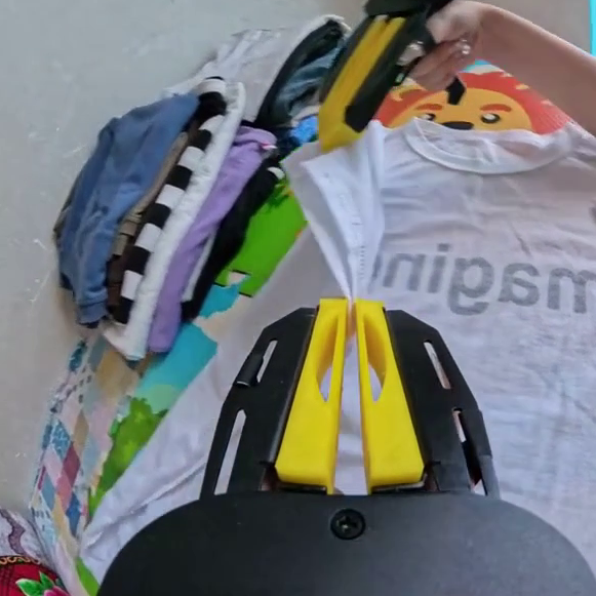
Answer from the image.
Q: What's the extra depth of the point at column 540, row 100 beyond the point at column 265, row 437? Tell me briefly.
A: About 19.3 centimeters.
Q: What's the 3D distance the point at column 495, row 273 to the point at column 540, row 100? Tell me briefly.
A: About 33.5 centimeters.
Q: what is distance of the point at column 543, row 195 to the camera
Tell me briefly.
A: 20.6 centimeters, roughly.
